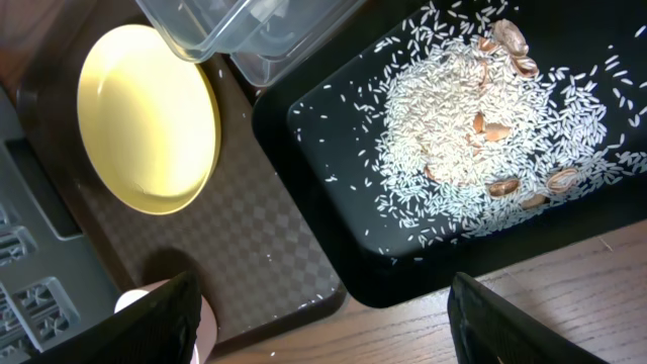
Input: What's the distance to pixel <285, 211> from the camera position?
Output: 12.0in or so.
Input: Please estimate how far pixel <533, 284> lies from pixel <552, 281>.
Output: Approximately 0.5in.
Input: Is pixel <436, 96> more than 14in from where the picture was taken?
Output: No.
Input: Give me the range from the camera to pixel <220, 205>.
Output: 13.1in.
Input: I'm wondering how far pixel <436, 96> is from pixel <244, 312>.
Output: 11.3in or so.
